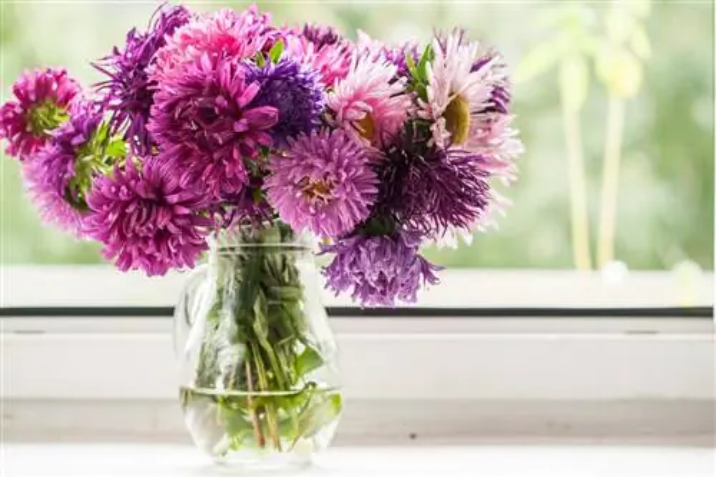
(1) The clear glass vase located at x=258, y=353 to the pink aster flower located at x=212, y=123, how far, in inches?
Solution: 8.0 in
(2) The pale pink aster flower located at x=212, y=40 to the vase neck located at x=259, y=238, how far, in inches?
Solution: 6.8 in
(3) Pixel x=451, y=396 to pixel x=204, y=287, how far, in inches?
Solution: 10.7 in
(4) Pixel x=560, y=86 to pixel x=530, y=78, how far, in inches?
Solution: 1.2 in
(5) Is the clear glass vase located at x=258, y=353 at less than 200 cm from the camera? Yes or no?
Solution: yes
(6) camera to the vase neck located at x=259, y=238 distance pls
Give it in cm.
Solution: 154.2 cm
